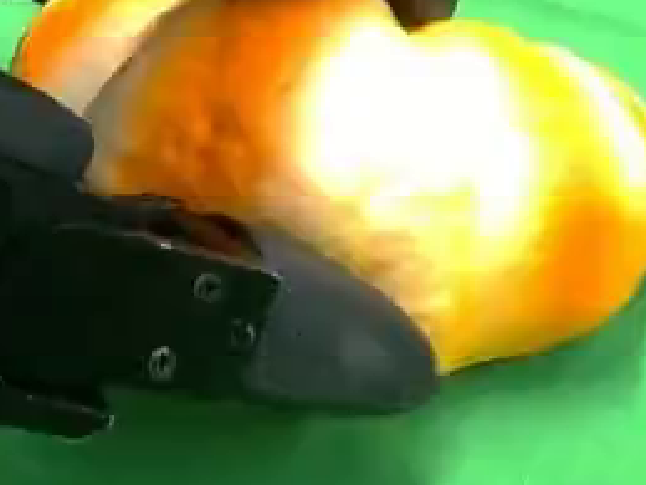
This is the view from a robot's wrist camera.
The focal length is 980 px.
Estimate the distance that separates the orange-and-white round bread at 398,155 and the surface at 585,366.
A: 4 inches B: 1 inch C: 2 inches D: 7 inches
C: 2 inches
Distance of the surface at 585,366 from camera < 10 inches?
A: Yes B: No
A: Yes
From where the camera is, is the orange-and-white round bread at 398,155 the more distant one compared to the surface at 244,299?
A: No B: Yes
B: Yes
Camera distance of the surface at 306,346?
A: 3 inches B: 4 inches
B: 4 inches
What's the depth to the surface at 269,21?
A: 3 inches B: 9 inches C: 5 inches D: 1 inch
C: 5 inches
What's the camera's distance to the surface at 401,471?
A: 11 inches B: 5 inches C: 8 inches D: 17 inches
B: 5 inches
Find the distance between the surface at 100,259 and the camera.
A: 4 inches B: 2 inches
A: 4 inches
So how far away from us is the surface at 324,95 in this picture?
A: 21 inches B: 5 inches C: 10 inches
B: 5 inches
